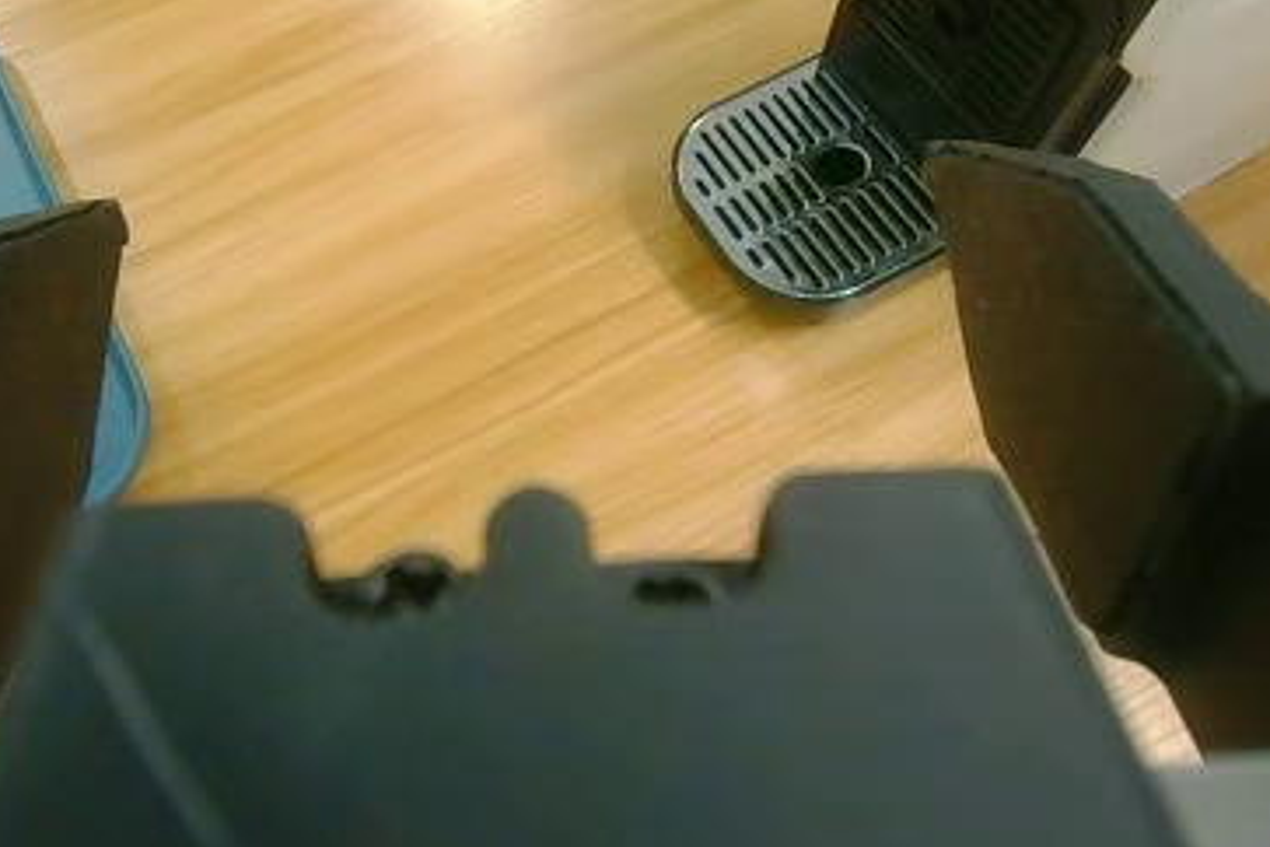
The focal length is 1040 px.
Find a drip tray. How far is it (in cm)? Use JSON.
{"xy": [792, 180], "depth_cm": 34.1}
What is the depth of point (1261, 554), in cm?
7.6
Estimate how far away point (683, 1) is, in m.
0.411
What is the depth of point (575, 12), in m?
0.410
